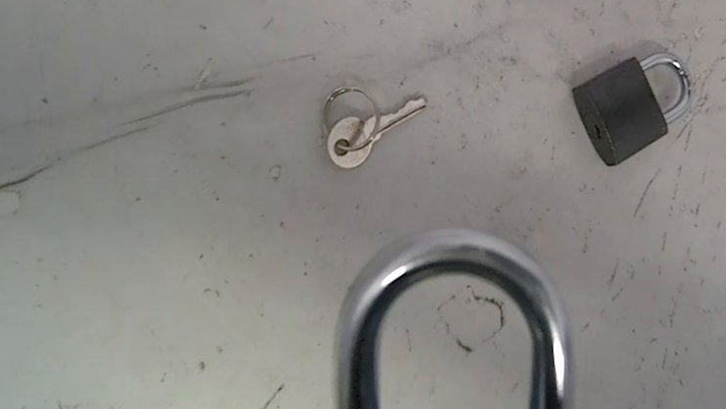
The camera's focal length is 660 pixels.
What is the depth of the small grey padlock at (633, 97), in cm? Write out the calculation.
True size ≈ 3.1 cm
Edges: (616, 64), (656, 138)
Size in pixels = √((656 − 616)² + (138 − 64)²) = 84 px
Depth = focal length × true size / size in pixels = 660 × 3.1 / 84 = 24.4 cm
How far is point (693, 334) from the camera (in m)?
0.265
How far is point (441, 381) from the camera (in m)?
0.228
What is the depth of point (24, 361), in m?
0.188
